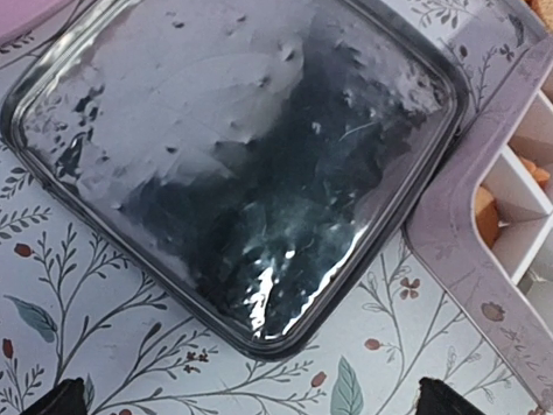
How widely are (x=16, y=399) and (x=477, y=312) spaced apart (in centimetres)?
23.5

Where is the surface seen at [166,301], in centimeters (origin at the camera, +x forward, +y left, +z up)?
(17.0, 4.9, -4.2)

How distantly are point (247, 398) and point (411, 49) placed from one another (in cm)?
20.1

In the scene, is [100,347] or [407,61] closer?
[100,347]

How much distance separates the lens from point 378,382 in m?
0.179

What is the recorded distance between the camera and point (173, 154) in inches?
6.94

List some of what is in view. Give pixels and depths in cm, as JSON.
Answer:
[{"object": "shiny metal lid", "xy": [231, 141], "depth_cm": 18.1}]

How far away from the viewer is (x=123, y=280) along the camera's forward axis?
169 millimetres

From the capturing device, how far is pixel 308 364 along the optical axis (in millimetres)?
176

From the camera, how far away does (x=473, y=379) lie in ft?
0.612

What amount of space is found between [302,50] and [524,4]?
6.75 inches

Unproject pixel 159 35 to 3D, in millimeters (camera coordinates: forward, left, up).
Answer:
(184, 59, 88)

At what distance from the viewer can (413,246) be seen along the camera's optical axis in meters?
0.187

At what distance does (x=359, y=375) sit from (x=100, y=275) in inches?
5.16

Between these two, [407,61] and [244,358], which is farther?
[407,61]

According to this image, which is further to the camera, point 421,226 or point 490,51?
point 490,51

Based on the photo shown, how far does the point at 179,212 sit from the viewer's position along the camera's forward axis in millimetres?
174

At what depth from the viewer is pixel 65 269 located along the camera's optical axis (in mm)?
165
